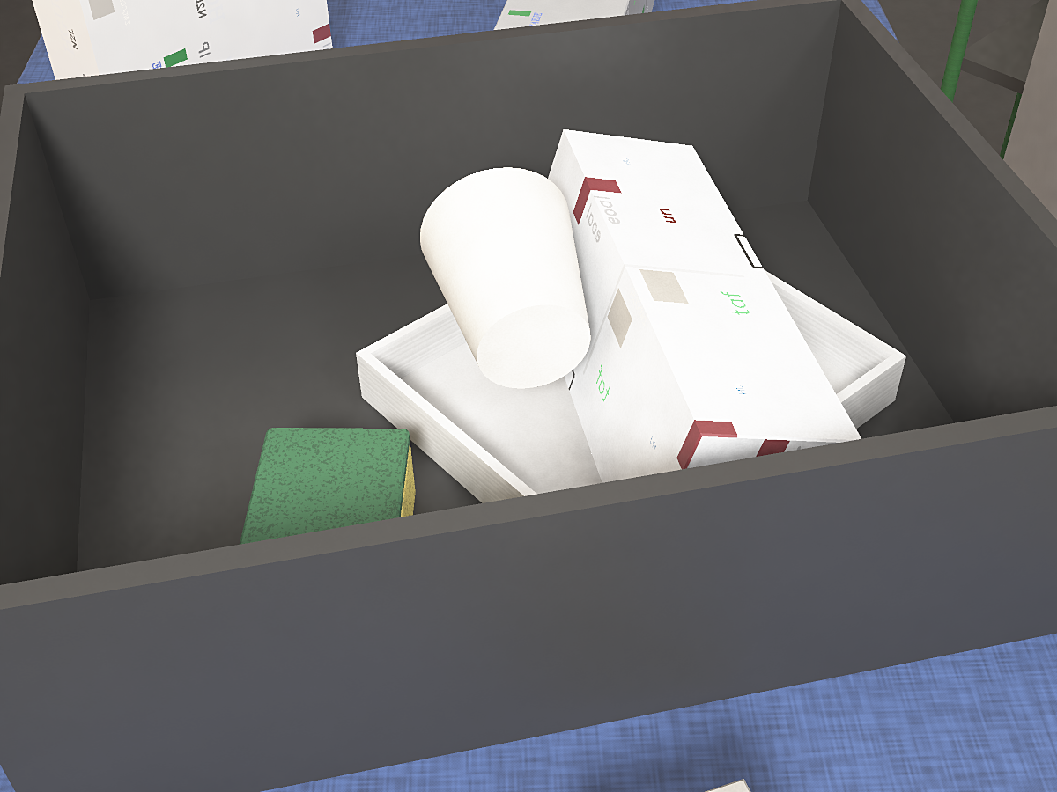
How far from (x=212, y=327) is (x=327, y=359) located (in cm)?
6.4

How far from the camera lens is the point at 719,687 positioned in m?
0.466

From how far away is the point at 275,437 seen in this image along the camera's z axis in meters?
0.516

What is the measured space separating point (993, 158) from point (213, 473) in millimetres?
351

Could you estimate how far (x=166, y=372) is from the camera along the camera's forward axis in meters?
0.602

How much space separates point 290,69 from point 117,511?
21.2cm

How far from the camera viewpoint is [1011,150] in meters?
1.177

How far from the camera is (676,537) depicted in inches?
15.77

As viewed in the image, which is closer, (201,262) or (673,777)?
(673,777)

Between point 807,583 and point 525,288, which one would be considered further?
point 525,288

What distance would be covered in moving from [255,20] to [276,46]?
0.024 m

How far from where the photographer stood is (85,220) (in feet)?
2.005

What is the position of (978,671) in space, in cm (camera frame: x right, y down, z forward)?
(16.9, 10.4, 48.0)

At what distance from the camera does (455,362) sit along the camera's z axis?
0.600 metres

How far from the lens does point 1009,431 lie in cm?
40.4

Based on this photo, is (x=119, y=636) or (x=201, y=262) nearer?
(x=119, y=636)

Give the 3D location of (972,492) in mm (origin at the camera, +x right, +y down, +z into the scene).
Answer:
(146, 32, 419)

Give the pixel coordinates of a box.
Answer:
[680, 319]
